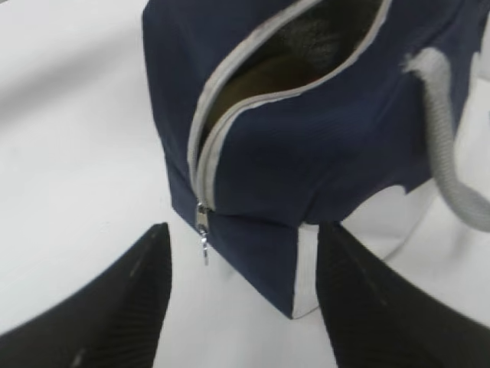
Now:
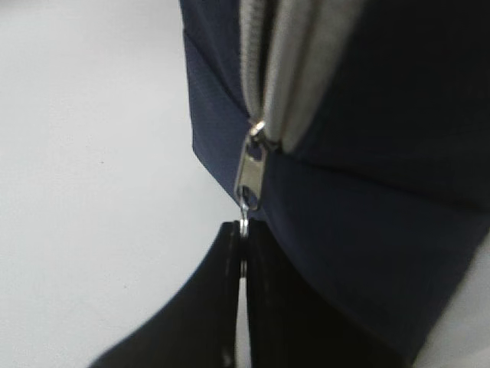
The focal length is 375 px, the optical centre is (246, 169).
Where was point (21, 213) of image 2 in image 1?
[64, 254]
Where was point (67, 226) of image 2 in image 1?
[95, 259]
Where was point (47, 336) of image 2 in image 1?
hidden
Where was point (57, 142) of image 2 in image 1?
[81, 206]
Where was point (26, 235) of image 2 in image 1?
[70, 268]
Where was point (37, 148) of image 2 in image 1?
[68, 211]
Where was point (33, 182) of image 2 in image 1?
[69, 234]
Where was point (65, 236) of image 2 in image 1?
[95, 266]
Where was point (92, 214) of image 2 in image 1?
[110, 250]
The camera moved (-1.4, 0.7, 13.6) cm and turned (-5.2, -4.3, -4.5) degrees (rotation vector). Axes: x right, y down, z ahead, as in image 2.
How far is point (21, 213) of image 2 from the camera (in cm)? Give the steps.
Same point in image 1: (64, 254)
Lens distortion: small
Corrected for the turn = (64, 254) rotated by (5.2, 4.3, 4.5) degrees = (95, 204)
Parallax in x = 95 - 21 = 74 px
Pixels from centre = 95 - 246 = -151 px
Depth = (focal length * move right - pixels from centre * move ahead) / parallax = (375 * (-1.4) - (-151) * 13.6) / 74 = (-525 - (-2053.6)) / 74 = 1528.6 / 74 = 20.7 cm
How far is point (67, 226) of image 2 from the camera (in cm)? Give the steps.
Same point in image 1: (95, 259)
Lens distortion: small
Corrected for the turn = (95, 259) rotated by (5.2, 4.3, 4.5) degrees = (124, 211)
Parallax in x = 124 - 67 = 57 px
Pixels from centre = 124 - 246 = -122 px
Depth = (focal length * move right - pixels from centre * move ahead) / parallax = (375 * (-1.4) - (-122) * 13.6) / 57 = (-525 - (-1659.2)) / 57 = 1134.2 / 57 = 19.9 cm
